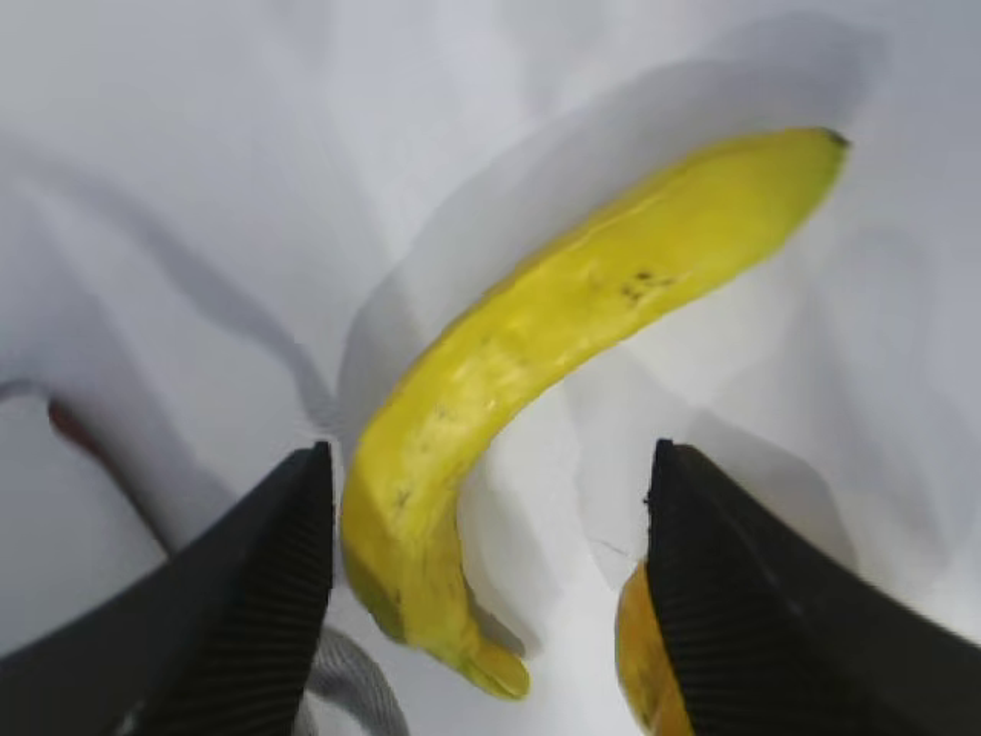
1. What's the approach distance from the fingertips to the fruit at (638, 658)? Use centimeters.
4.0 centimeters
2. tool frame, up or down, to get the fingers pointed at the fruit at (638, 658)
down
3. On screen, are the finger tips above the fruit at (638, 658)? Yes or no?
yes
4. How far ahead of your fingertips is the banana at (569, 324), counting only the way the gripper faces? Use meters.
0.072 meters
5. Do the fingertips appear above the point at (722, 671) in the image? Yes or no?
yes
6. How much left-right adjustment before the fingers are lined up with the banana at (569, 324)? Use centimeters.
2.2 centimeters to the right
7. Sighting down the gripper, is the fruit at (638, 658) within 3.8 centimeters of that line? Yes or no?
no
